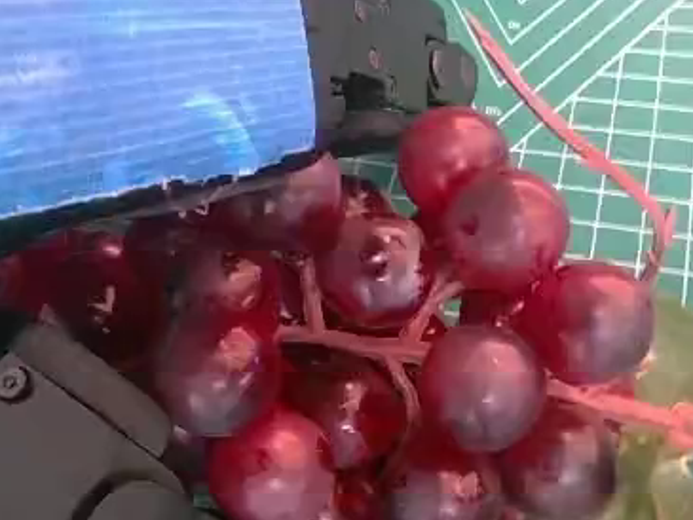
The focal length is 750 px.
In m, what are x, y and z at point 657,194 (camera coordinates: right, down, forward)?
(0.069, -0.014, 0.167)

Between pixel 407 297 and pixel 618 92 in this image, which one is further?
pixel 618 92

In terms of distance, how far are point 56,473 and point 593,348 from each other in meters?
0.069

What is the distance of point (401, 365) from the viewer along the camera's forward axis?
0.349 feet

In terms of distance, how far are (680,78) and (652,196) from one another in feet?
0.136

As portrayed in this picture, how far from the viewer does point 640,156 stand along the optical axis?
6.88 inches

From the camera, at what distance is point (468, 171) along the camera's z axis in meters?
0.109

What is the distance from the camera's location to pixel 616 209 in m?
0.166

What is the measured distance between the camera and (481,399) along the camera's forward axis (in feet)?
0.317

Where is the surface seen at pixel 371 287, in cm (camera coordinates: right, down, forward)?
(0.3, 0.4, 10.4)

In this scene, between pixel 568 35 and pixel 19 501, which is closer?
pixel 19 501

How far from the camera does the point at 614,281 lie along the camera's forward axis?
10.2cm

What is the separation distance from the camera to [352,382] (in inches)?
4.15

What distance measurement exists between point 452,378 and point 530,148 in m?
0.097

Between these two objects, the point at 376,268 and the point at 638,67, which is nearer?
the point at 376,268

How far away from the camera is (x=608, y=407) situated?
0.107 metres

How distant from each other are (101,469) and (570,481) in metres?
0.061

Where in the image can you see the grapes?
(426, 371)
